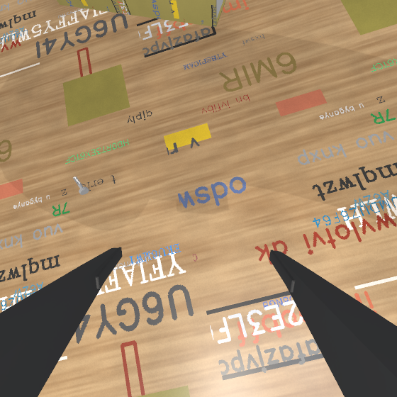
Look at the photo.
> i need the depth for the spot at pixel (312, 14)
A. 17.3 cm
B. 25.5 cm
A
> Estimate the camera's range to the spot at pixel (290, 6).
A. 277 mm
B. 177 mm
B
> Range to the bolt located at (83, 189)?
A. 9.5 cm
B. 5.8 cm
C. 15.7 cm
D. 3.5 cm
C
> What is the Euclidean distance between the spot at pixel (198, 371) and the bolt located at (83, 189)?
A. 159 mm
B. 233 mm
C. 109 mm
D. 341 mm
A
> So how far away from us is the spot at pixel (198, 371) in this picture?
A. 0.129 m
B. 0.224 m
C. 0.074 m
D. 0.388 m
A
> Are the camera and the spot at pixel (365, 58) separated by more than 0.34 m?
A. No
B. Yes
A
